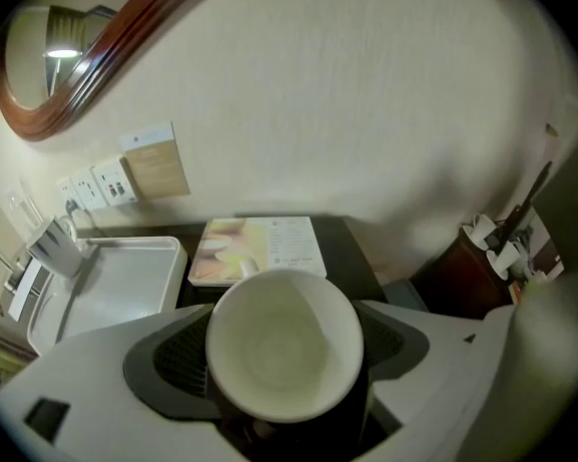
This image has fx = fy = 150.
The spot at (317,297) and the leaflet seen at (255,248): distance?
approximately 5.2 in
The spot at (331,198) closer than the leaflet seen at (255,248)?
no
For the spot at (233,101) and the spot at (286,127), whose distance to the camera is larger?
the spot at (286,127)
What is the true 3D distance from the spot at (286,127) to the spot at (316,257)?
approximately 7.4 in
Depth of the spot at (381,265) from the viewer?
approximately 20.2 in
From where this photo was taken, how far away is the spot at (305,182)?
approximately 9.9 in
